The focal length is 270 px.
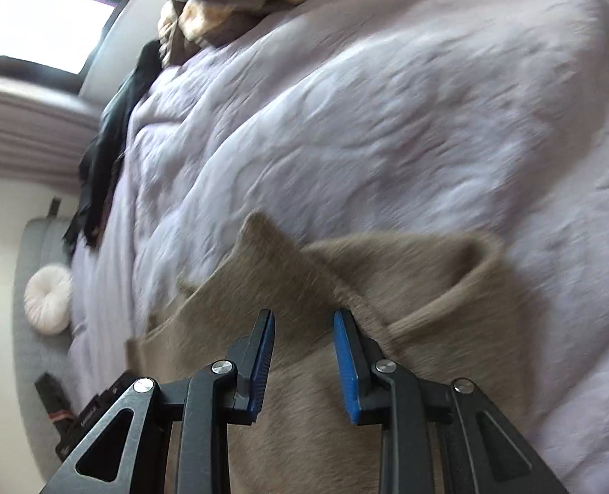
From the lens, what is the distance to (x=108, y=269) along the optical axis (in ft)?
1.57

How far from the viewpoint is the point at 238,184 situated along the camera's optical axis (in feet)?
0.58

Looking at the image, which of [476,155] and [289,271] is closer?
[476,155]

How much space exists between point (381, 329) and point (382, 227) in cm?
4.6

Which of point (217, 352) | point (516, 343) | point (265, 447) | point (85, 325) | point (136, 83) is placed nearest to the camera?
point (516, 343)

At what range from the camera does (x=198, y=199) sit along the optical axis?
215 mm

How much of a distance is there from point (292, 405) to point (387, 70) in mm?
185

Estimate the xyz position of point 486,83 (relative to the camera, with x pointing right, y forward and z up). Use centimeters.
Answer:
(8.0, 7.9, 7.2)

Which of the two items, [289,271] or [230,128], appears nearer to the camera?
[289,271]

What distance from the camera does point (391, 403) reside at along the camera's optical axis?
61 millimetres

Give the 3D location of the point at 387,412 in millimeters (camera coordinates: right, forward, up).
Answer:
(23, 62, -47)

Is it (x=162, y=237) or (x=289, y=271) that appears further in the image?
(x=162, y=237)

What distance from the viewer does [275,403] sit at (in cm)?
12.7

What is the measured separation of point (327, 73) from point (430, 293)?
0.14m

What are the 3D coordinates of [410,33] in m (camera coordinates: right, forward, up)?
(0.065, 0.115, 0.133)

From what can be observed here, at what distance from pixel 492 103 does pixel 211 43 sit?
35.9cm

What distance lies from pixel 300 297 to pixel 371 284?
36 millimetres

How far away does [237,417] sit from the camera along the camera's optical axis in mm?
64

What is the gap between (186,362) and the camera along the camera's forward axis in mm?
192

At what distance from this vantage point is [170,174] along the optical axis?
28.9 cm

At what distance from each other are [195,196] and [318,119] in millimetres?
136

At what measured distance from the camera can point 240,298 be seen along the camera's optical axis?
153mm

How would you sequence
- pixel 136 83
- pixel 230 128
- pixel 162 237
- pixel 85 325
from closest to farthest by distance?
pixel 230 128, pixel 162 237, pixel 136 83, pixel 85 325
